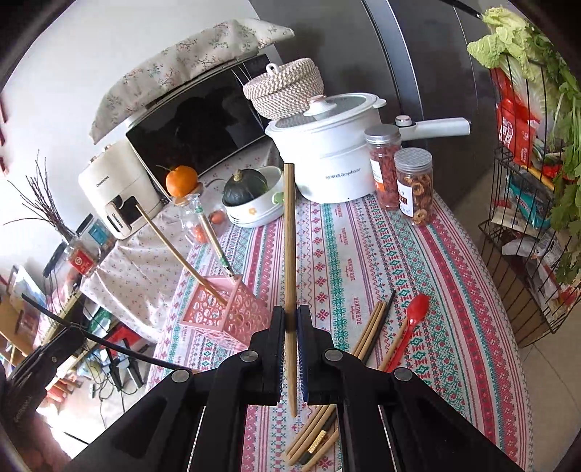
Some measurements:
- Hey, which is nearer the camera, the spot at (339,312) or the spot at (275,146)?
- The spot at (339,312) is closer.
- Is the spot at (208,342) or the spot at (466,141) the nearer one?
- Closer: the spot at (208,342)
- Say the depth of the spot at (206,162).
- 56.3 centimeters from the camera.
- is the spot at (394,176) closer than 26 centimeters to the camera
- No
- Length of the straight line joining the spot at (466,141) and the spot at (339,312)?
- Roughly 73.7 centimeters.
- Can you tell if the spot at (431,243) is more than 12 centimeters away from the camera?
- Yes
